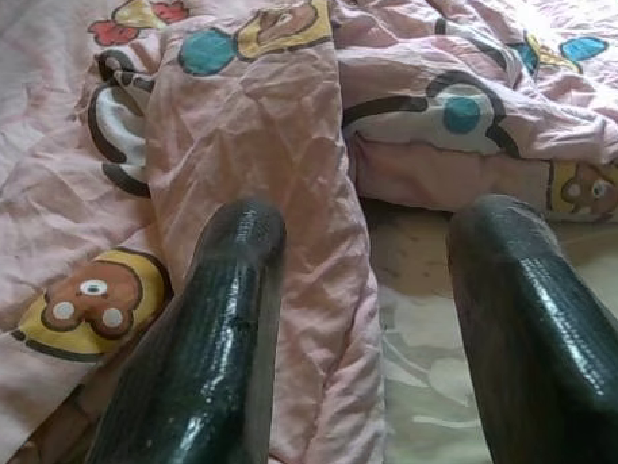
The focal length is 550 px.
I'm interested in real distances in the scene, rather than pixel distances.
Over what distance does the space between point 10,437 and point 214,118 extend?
0.190 metres

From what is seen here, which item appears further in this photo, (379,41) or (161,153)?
(379,41)

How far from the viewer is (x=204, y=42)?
0.364 metres

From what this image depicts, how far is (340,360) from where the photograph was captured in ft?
0.954

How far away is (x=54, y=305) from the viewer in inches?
11.24

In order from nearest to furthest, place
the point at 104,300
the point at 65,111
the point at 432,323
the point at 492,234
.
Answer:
the point at 492,234 < the point at 104,300 < the point at 432,323 < the point at 65,111

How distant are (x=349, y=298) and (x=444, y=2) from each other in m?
0.430

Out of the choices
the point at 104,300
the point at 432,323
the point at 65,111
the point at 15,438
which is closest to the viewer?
the point at 15,438

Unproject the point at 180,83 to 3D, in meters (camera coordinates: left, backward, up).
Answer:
(0.084, -0.349, 0.096)

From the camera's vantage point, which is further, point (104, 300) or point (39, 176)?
point (39, 176)

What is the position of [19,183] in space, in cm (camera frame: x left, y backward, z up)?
(19.1, -36.1, 3.2)

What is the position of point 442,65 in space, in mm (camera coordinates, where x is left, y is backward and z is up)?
(-92, -372, 116)

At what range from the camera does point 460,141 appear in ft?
1.214

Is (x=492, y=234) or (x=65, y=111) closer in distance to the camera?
(x=492, y=234)

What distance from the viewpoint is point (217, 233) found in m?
0.088

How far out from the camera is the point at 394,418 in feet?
1.024

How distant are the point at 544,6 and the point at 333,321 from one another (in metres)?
0.550

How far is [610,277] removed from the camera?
1.266ft

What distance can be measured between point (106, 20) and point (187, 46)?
25.4 cm

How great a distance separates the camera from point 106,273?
0.303m

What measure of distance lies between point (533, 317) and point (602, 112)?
0.495 metres

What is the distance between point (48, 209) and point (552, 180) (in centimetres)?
34.7

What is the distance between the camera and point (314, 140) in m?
0.309
